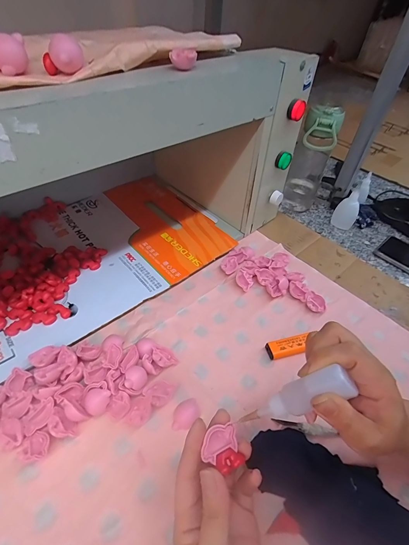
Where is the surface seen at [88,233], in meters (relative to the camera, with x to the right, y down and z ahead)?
(-0.211, -0.071, 0.515)

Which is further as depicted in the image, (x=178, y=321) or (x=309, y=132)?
(x=309, y=132)

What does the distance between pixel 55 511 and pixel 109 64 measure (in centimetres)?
42.6

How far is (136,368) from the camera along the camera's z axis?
0.339 m

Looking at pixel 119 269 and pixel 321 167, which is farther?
pixel 321 167

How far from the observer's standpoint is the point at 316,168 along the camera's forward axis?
0.704m

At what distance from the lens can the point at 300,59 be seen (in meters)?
0.369

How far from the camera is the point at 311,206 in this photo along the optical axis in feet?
2.107

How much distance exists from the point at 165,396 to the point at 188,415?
0.107 feet

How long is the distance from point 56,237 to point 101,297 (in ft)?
0.556

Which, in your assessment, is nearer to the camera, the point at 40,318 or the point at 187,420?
the point at 187,420

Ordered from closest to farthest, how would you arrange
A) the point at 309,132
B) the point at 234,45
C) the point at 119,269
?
1. the point at 234,45
2. the point at 119,269
3. the point at 309,132

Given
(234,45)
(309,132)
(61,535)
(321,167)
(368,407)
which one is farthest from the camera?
(321,167)

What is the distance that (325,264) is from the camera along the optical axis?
1.685 feet

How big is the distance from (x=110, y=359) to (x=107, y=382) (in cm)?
3.1

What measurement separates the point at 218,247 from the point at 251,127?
19.6cm

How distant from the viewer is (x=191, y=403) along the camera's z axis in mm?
334

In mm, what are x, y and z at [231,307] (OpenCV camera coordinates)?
(42, 54, 440)

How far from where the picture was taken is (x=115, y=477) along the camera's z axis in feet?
0.938

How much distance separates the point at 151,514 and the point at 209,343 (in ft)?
0.621

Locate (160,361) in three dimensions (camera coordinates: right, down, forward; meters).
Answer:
(-0.055, 0.111, 0.354)

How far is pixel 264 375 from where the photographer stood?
0.372 metres

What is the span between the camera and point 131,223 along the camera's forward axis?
547mm
